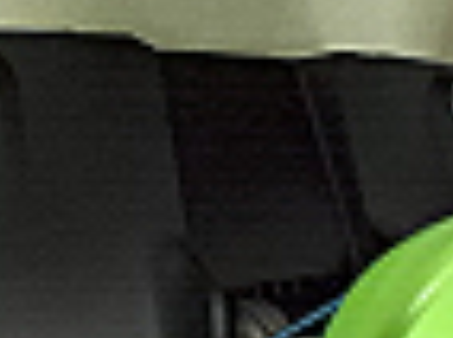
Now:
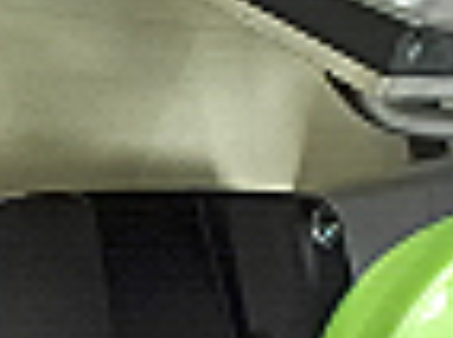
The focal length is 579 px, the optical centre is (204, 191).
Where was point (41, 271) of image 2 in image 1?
[87, 114]
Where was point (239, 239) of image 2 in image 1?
[352, 106]
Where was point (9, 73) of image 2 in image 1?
out of view
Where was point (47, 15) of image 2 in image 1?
out of view
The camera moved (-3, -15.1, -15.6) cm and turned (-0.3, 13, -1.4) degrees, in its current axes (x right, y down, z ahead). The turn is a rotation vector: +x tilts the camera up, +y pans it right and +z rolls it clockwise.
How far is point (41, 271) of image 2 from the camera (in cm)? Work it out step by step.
Match in image 1: (87, 114)
Lens distortion: small
Without the rotation = (87, 114) rotated by (0.3, -13, 1.4) degrees = (-57, 100)
Disparity in y = 100 - 271 = -171 px
Pixels from centre = 100 - 191 = -91 px
Depth = (focal length * move down - pixels from centre * move ahead) / disparity = (579 * (-15.1) - (-91) * (-15.6)) / (-171) = (-8742.9 - 1419.6) / (-171) = -10162.5 / (-171) = 59.4 cm
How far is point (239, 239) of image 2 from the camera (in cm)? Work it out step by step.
Match in image 1: (352, 106)
Lens distortion: small
Without the rotation = (352, 106) rotated by (0.3, -13, 1.4) degrees = (220, 108)
Disparity in y = 108 - 239 = -131 px
Pixels from centre = 108 - 191 = -83 px
Depth = (focal length * move down - pixels from centre * move ahead) / disparity = (579 * (-15.1) - (-83) * (-15.6)) / (-131) = (-8742.9 - 1294.8) / (-131) = -10037.7 / (-131) = 76.6 cm
